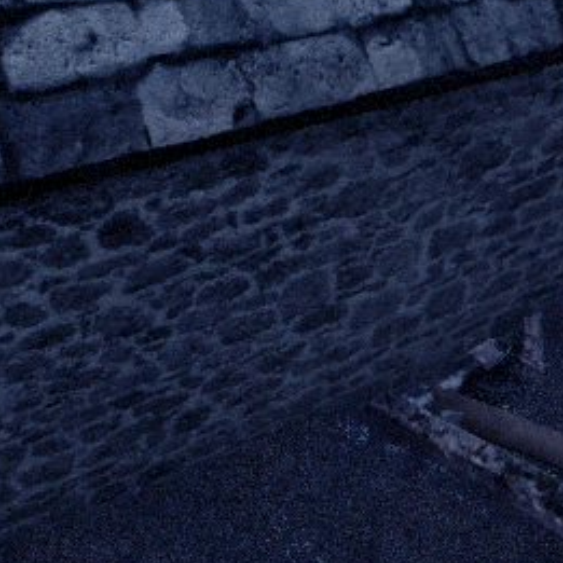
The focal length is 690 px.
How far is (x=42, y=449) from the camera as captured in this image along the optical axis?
390 centimetres

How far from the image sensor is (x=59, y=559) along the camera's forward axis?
3.99 meters

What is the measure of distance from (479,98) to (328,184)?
1.03 meters

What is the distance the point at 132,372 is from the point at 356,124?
5.97 ft

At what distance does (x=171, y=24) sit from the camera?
2.96 m

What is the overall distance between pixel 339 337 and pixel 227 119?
6.71 ft

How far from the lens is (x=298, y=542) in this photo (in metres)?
4.23

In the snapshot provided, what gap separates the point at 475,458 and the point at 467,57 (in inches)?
101

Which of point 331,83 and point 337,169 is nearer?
point 331,83

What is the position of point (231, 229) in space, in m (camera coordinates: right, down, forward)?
(-0.25, -0.28, 3.59)

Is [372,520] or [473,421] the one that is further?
[473,421]

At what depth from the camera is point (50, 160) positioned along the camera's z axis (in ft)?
8.83

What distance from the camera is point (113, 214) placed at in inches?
126

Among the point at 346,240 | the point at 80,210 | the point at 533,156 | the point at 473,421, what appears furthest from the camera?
the point at 473,421

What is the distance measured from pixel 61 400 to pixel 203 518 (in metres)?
1.35

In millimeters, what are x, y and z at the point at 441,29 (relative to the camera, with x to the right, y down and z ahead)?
(808, -1275, 3389)

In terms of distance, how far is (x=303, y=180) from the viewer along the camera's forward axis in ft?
11.9

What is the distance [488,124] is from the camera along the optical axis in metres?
4.03

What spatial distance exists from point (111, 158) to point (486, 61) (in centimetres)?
195

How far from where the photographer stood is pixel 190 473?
456 centimetres

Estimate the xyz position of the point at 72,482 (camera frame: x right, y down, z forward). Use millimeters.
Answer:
(-1226, 1173, 4179)

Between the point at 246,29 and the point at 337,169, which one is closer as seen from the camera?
the point at 246,29

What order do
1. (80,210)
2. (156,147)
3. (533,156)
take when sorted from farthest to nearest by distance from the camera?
(533,156), (80,210), (156,147)
